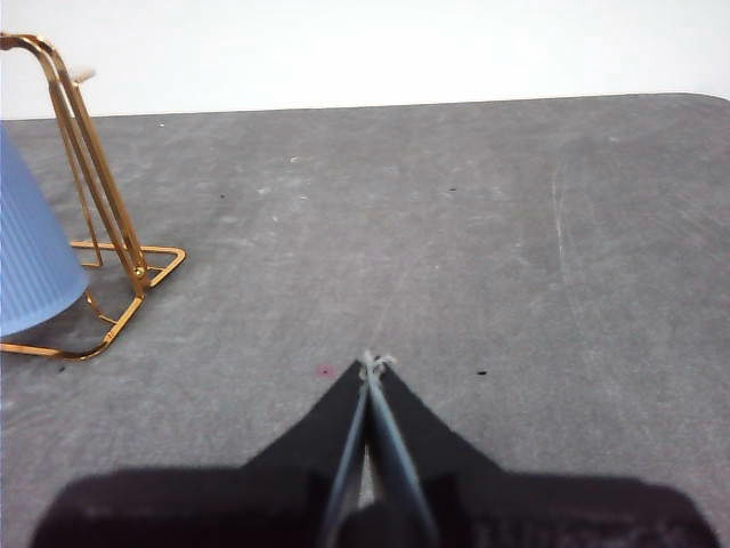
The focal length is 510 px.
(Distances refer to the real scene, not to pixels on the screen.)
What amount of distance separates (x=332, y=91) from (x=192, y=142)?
208 millimetres

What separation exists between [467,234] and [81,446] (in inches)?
11.69

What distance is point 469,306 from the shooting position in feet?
1.114

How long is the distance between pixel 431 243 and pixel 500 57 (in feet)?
1.314

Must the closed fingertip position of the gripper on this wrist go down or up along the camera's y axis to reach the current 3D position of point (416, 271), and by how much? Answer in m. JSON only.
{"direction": "up", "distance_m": 0.031}

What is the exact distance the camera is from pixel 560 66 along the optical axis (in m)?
0.688

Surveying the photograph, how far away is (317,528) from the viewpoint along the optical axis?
65 millimetres

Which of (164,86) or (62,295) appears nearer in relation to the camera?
(62,295)

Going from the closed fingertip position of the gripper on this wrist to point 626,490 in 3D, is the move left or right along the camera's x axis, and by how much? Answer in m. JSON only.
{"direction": "right", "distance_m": 0.027}

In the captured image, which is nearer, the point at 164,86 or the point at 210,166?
the point at 210,166

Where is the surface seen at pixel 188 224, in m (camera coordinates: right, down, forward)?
(-0.163, -0.042, 0.453)

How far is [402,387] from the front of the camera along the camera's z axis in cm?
11.0

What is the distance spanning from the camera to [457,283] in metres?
0.361

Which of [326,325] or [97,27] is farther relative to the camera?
[97,27]

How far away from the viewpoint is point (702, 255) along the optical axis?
1.232 feet

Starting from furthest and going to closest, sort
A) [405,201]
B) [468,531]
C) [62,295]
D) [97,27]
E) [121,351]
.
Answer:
[97,27]
[405,201]
[121,351]
[62,295]
[468,531]

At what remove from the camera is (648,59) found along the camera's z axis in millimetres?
677

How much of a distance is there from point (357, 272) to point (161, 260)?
0.508 ft

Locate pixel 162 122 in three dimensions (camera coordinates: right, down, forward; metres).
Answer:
(-0.284, -0.201, 0.695)

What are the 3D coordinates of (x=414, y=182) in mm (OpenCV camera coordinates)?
(40, -89, 507)

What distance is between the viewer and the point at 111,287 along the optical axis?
1.230 ft

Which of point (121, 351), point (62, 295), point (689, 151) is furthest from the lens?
point (689, 151)

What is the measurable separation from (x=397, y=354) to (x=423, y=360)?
0.016 metres

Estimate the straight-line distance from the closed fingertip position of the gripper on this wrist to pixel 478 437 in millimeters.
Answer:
149

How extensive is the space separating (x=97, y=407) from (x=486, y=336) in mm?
224

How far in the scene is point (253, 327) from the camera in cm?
33.1

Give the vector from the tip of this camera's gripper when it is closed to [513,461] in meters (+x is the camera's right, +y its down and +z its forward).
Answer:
(0.065, 0.059, 0.119)
